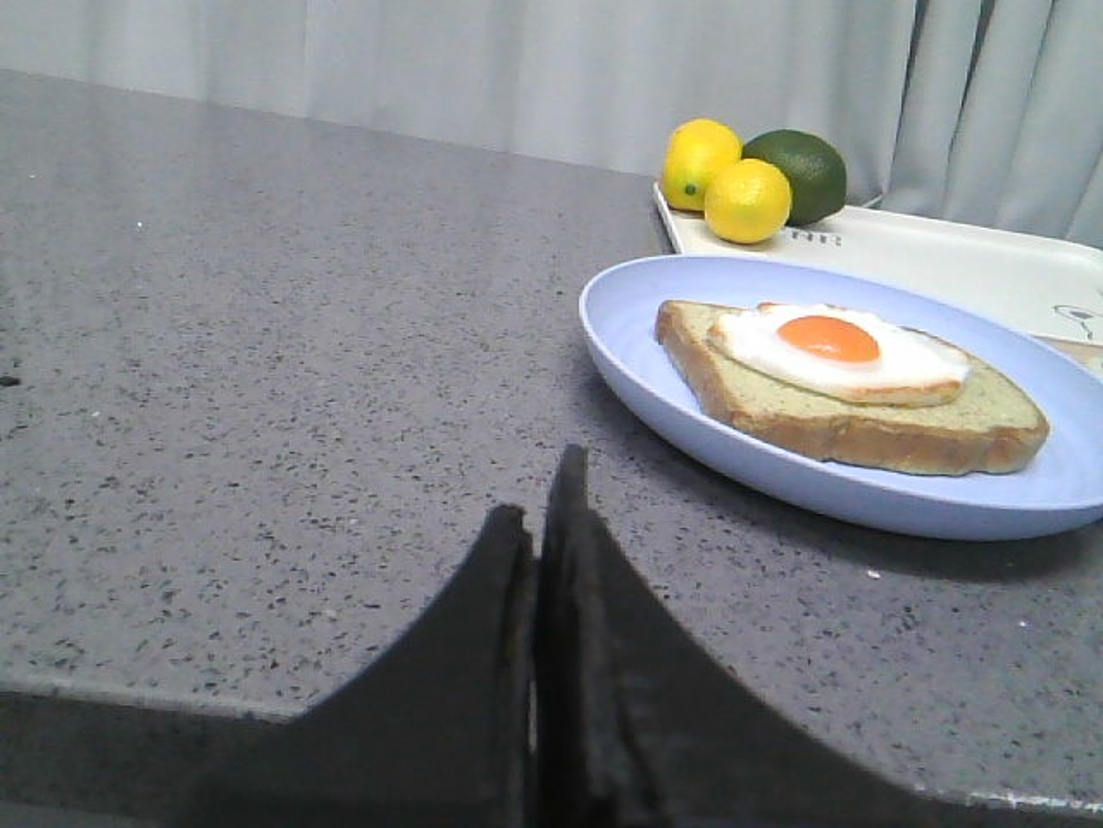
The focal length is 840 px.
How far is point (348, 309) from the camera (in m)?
0.387
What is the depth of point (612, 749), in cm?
6.7
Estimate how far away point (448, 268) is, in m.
0.459
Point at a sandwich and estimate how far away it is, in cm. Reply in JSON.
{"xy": [845, 383], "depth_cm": 31.7}
